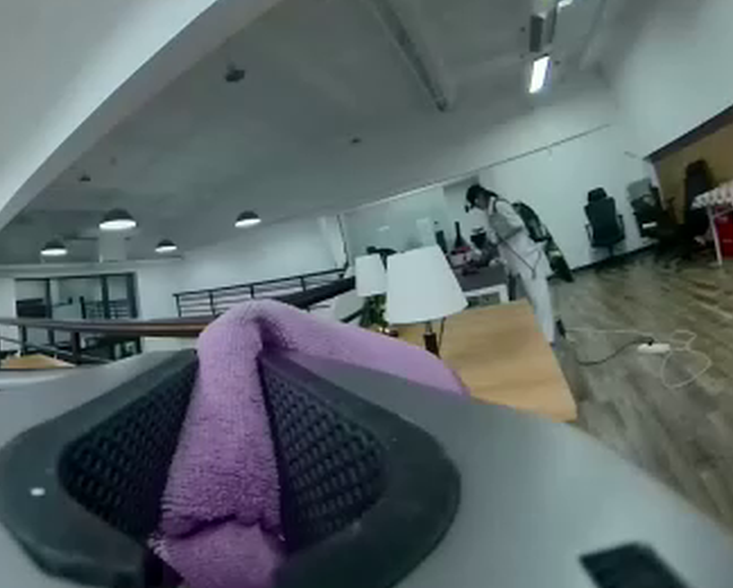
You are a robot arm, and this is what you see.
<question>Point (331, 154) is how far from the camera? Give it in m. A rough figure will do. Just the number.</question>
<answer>6.6</answer>
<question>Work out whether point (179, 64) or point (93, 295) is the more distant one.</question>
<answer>point (93, 295)</answer>
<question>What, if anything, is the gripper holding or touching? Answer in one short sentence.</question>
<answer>The gripper is holding a purple cloth.</answer>
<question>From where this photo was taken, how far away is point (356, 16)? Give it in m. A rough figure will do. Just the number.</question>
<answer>3.0</answer>
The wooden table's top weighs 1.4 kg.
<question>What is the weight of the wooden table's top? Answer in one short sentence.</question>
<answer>The wooden table's top weighs 1.4 kg.</answer>
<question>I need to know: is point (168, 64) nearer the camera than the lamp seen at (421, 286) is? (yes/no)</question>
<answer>No.</answer>
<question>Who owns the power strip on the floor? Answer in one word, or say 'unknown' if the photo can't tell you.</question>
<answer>Unknown</answer>
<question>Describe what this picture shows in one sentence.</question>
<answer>A gripper with a purple cloth is seen close up in a bright, open office-like room with white-shaded lamps, a wooden table, black office chairs and a person standing in the background.</answer>
